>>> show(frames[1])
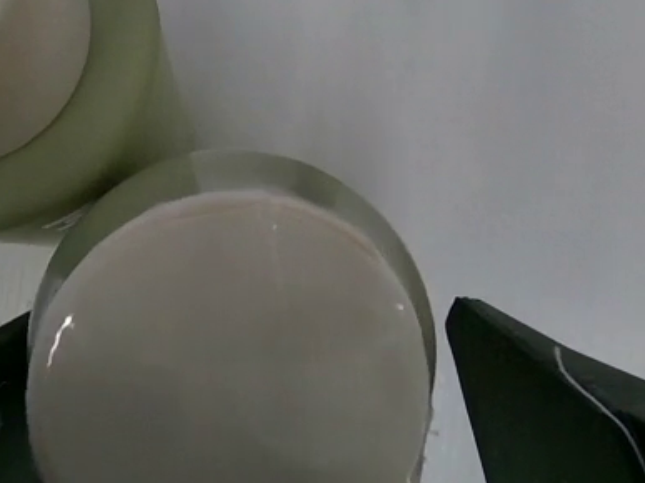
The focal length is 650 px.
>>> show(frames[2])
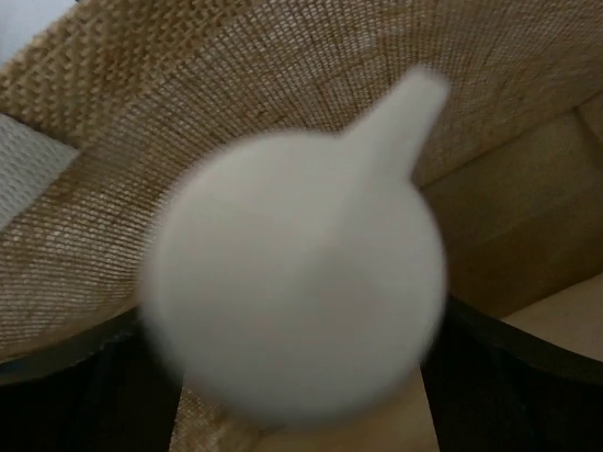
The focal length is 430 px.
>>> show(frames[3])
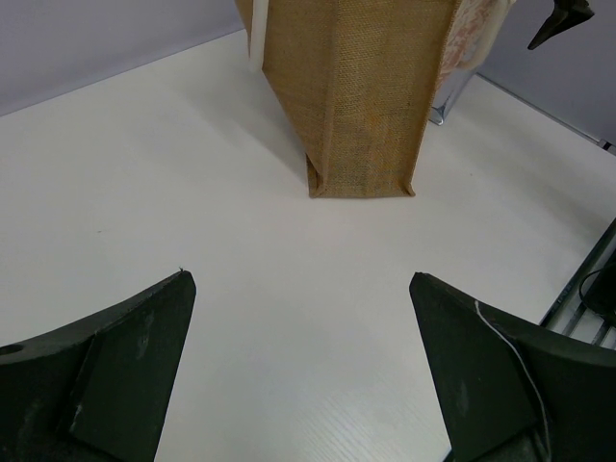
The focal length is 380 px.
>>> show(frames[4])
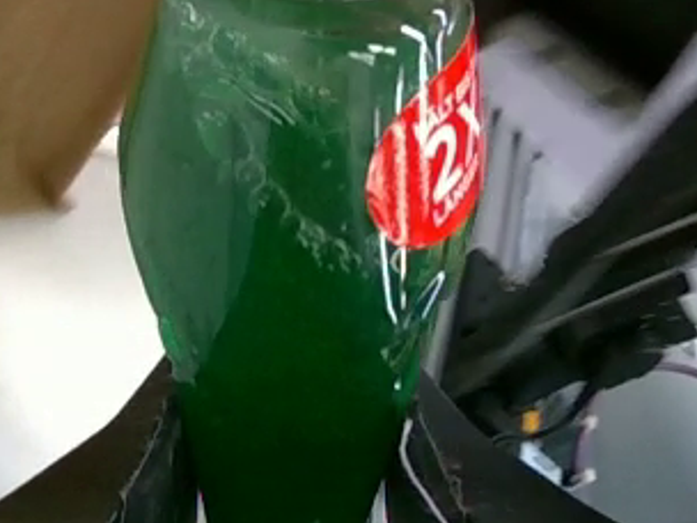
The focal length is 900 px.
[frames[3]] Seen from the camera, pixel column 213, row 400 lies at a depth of 0.350 metres.
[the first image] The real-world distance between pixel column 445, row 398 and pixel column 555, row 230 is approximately 0.073 metres.
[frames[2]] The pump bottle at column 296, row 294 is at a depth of 0.104 metres.
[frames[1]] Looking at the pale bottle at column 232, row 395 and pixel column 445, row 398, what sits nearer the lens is the pale bottle at column 232, row 395.
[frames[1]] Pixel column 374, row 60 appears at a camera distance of 0.235 metres.
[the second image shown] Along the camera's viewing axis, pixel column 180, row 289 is 0.104 metres out.
